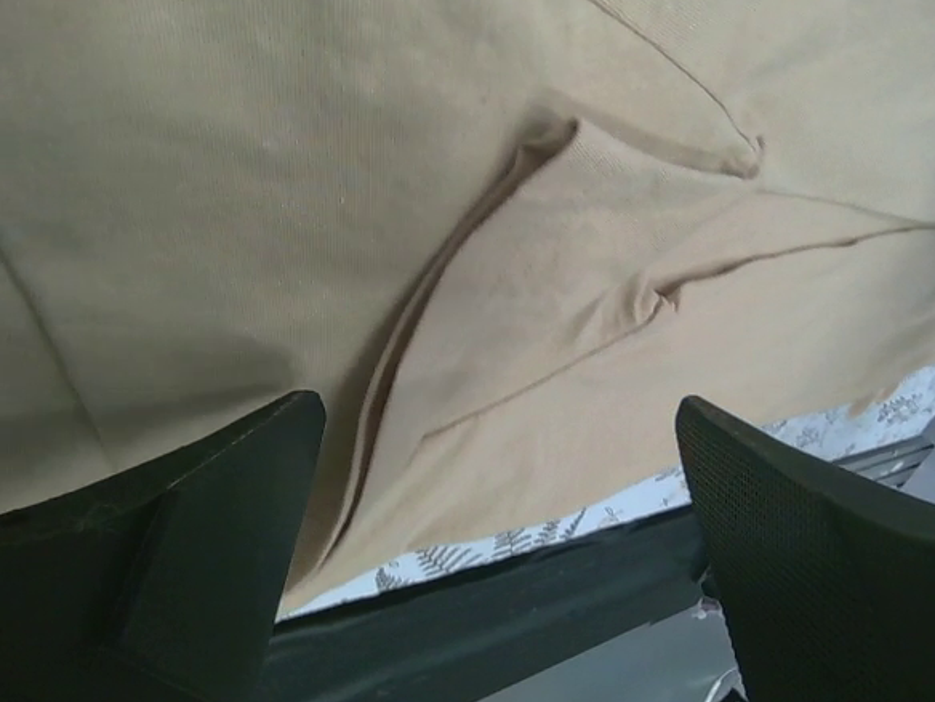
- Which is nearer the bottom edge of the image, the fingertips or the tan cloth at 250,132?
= the fingertips
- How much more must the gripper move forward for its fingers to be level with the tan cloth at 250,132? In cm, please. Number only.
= 2.9
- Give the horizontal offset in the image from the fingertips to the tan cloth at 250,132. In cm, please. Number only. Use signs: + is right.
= -4.9
